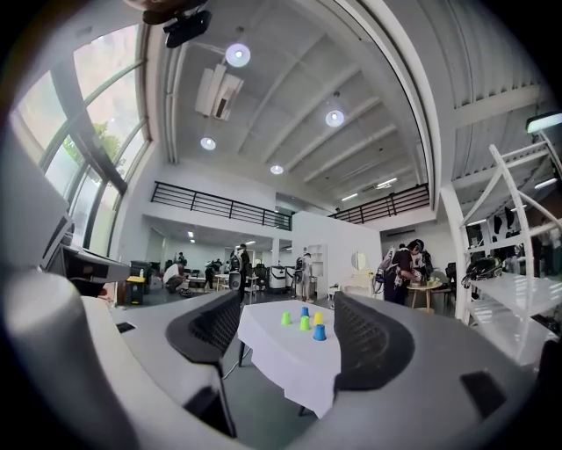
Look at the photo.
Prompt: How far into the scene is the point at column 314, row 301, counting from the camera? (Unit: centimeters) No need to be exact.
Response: 379 cm, roughly.

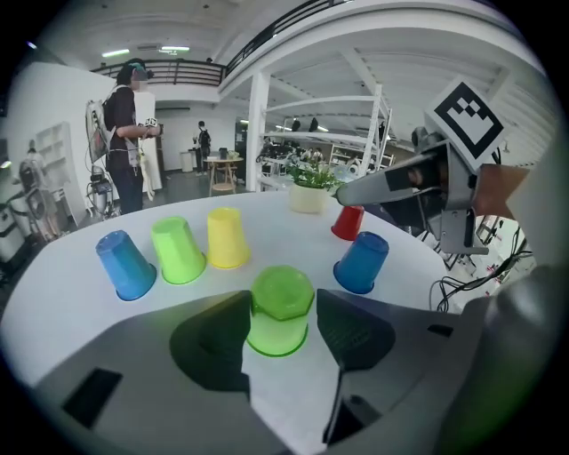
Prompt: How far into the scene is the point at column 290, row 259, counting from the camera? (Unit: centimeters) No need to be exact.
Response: 23 cm, roughly.

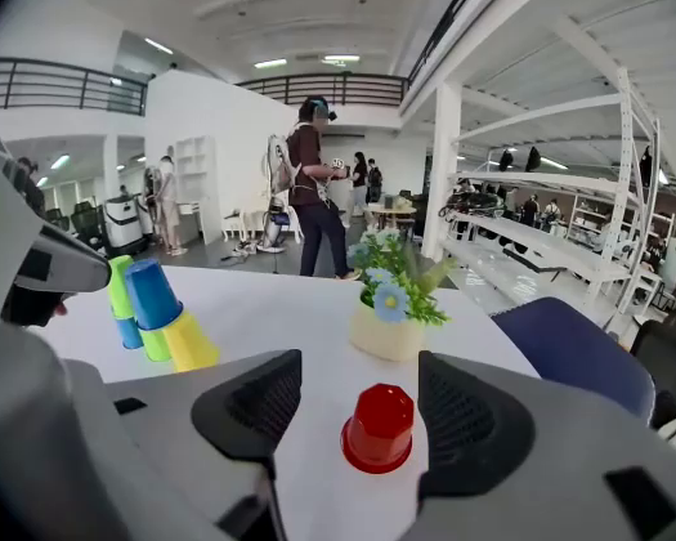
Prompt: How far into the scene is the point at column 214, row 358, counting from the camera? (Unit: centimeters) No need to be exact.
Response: 26 cm, roughly.

